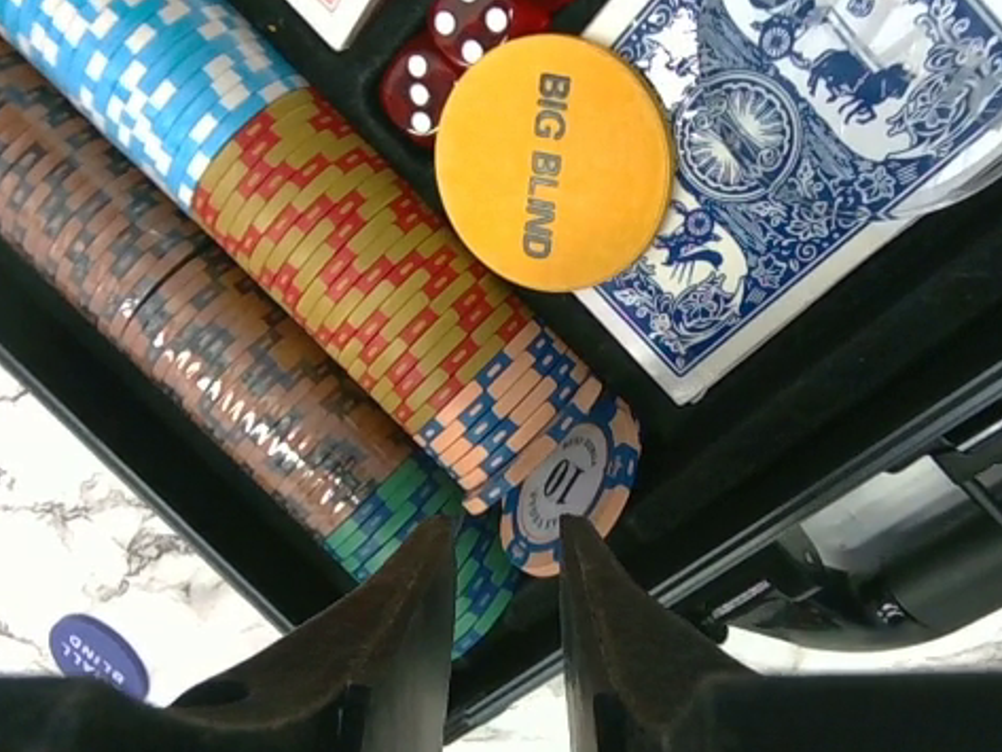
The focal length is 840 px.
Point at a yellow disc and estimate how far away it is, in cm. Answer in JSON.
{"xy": [551, 136], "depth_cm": 15.5}
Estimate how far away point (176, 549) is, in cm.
29.5
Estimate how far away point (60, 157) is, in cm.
18.5
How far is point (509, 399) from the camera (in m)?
0.168
